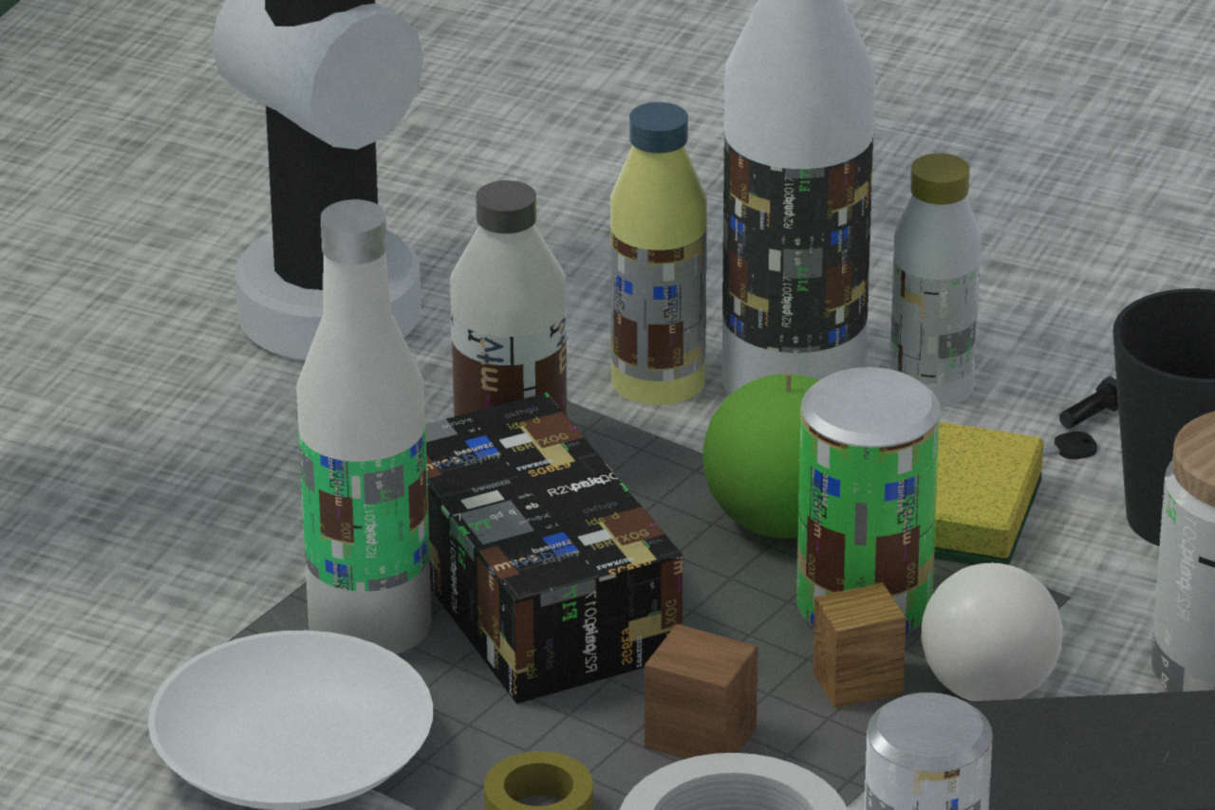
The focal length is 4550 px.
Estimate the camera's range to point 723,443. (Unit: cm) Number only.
225

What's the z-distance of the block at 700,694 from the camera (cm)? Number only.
211

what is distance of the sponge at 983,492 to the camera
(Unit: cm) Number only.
227

